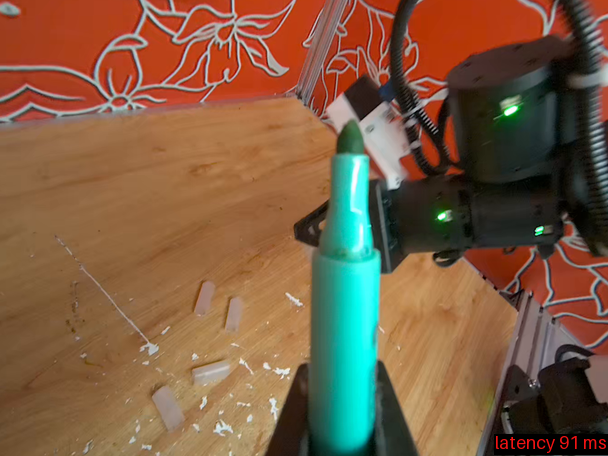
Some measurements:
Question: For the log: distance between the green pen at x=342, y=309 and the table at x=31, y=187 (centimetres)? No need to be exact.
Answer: 50

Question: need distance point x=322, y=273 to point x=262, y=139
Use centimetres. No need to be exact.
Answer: 61

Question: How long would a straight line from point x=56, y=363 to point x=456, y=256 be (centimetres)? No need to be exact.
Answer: 37

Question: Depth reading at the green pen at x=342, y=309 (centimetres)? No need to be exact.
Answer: 6

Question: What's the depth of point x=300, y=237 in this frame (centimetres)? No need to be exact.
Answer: 30

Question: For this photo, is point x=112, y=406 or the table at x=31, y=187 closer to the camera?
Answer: point x=112, y=406

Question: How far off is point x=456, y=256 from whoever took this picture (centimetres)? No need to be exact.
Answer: 23

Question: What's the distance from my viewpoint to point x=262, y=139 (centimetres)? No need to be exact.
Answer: 64

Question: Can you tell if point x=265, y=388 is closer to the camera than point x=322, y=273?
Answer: No.

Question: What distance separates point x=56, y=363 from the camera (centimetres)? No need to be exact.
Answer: 32

